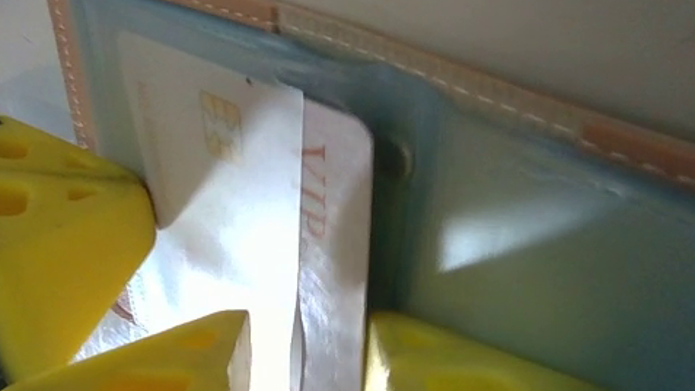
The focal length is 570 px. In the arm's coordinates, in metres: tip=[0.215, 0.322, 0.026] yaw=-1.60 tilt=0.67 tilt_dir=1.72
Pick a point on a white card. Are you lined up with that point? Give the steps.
White card: at (219, 132)
Going straight down, the gripper lands at: (318, 325)
Offset right in the picture ~ -0.024 m
Offset up in the picture ~ 0.027 m
Picture right, in the arm's axes = (cos(yaw), sin(yaw)) = (cos(-1.60), sin(-1.60)) = (-0.029, -1.000)
Picture up, in the arm's axes = (-sin(yaw), cos(yaw)) = (1.000, -0.029)
Move = offset right * picture right + offset up * picture up = -0.024 * (-0.029, -1.000) + 0.027 * (1.000, -0.029) = (0.028, 0.023) m
Goal = tip + move = (0.215, 0.322) + (0.028, 0.023) = (0.243, 0.345) m
Distance to move = sqrt(0.028**2 + 0.023**2) = 0.036 m
Lined up (within 0.02 m)? 0.036 >= 0.02, so no
